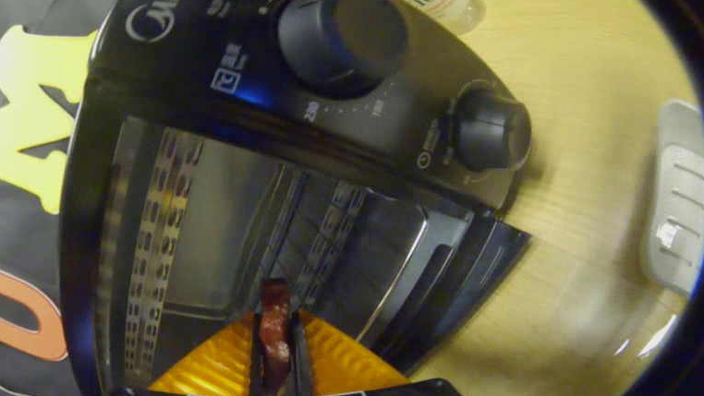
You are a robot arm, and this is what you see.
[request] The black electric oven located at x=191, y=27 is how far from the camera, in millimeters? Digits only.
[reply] 53
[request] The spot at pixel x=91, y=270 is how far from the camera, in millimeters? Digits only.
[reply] 64
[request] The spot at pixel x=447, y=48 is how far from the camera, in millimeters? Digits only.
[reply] 93
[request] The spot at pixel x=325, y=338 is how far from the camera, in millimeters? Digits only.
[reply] 108
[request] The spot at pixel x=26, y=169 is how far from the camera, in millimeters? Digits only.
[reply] 243
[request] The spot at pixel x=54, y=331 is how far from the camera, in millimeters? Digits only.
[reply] 293
